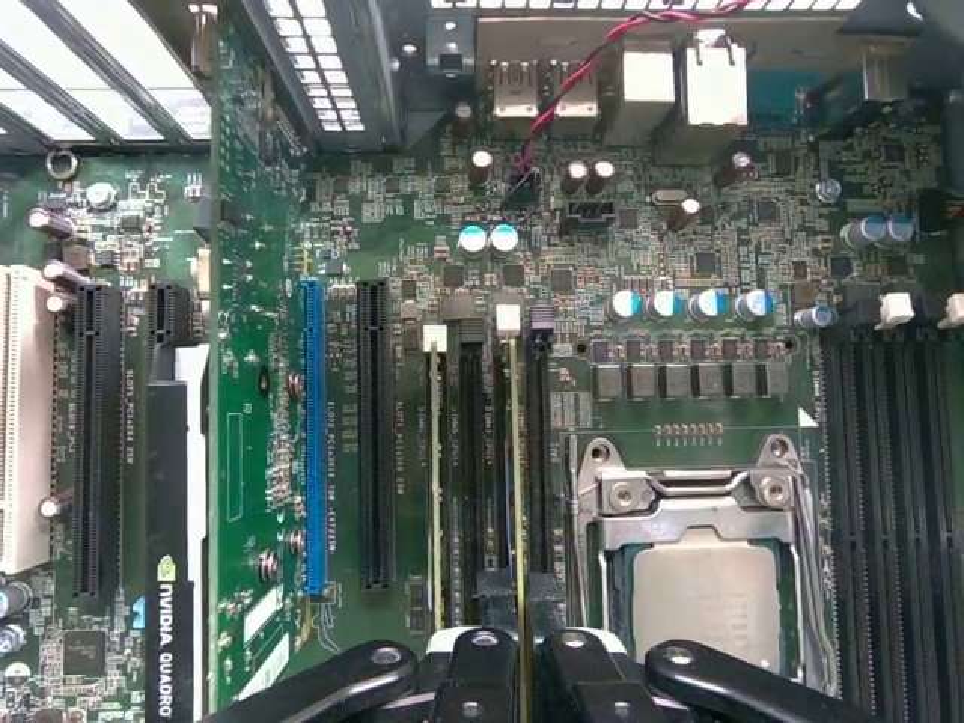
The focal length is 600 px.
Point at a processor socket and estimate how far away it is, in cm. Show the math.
Pixel: (707, 595)
Opposite edges: (631, 594), (779, 601)
Size in pixels = sqrt((779 - 631)**2 + (601 - 594)**2) = 148 px
Real size ~ 4.4 cm
Distance = focal length * real size / size in pixels = 600 * 4.4 / 148 = 17.8 cm
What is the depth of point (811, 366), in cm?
18.8
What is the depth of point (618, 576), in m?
0.18
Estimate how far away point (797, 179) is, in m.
0.19
